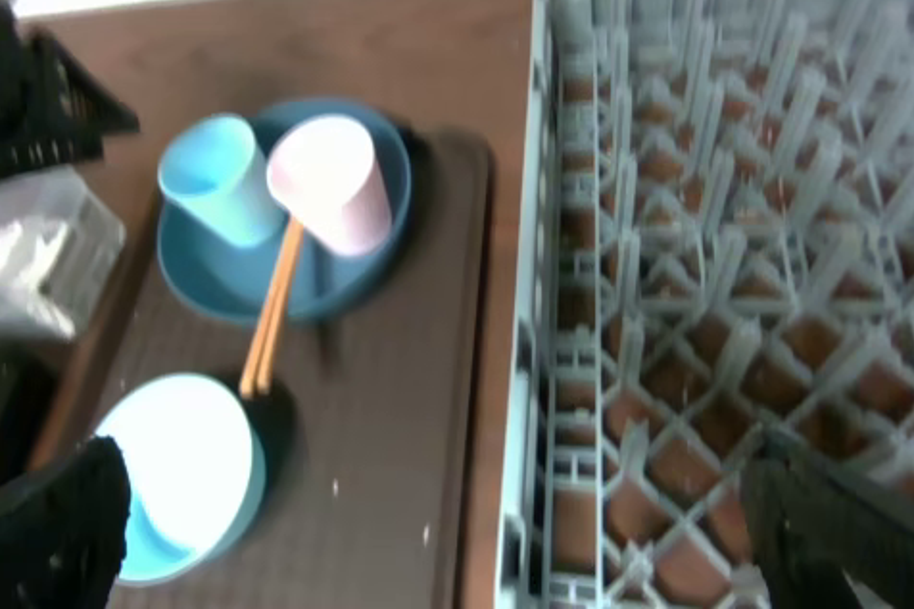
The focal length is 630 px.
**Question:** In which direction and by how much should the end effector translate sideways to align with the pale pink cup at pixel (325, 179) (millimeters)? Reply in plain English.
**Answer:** To line the gripper up with the pale pink cup at pixel (325, 179), it needs to move 68 millimeters to the left.

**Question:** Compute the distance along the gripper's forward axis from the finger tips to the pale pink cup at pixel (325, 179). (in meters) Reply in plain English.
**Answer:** The remaining forward travel before the fingers are even with the pale pink cup at pixel (325, 179) is 0.343 meters.

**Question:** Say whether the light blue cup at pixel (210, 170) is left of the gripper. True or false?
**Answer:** True.

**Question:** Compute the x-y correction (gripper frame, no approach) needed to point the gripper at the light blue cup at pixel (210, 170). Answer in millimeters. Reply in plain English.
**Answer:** The in-plane displacement from the gripper axis to the light blue cup at pixel (210, 170) amounts to 164 millimeters to the left and 64 millimeters down.

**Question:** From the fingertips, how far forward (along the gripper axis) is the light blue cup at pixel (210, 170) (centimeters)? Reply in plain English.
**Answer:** For the fingertips to be even with the light blue cup at pixel (210, 170), the arm must advance 39.0 centimeters.

